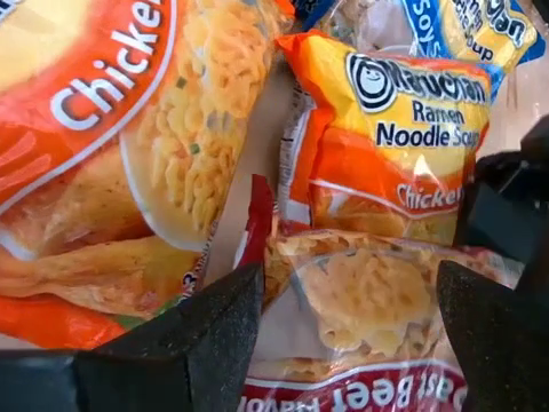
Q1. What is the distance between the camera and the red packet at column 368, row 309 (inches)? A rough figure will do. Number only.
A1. 5

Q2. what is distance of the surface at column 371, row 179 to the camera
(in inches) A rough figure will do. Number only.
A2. 5

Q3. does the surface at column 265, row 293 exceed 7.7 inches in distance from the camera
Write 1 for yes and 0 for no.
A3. 0

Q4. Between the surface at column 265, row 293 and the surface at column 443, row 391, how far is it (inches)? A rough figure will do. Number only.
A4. 3

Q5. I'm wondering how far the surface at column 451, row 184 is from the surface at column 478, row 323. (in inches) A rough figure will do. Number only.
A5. 3

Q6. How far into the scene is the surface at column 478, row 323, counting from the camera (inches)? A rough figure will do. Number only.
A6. 3

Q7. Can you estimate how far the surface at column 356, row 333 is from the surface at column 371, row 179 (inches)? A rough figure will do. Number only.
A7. 2

